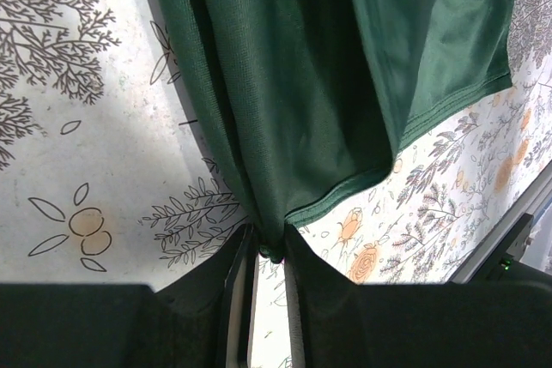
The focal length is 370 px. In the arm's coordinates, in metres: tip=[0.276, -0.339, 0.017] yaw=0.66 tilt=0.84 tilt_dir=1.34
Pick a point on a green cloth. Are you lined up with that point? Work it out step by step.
Green cloth: pixel (332, 62)
Going straight down, the gripper lands at: (266, 227)
Gap right in the image ≈ 0.039 m
Gap up in the image ≈ 0.062 m
Image right, in the arm's axes = (cos(yaw), sin(yaw)) = (cos(0.66), sin(0.66)) = (0.790, 0.613)
Image up, in the arm's axes = (-sin(yaw), cos(yaw)) = (-0.613, 0.790)
Move = gap right × image right + gap up × image up = 0.039 × (0.790, 0.613) + 0.062 × (-0.613, 0.790) = (-0.007, 0.073) m
New position = tip + move = (0.276, -0.339) + (-0.007, 0.073) = (0.269, -0.266) m
Length of the move = √((-0.007)² + 0.073²) = 0.073 m
Lined up (within 0.02 m)? 0.073 ≥ 0.02, so no
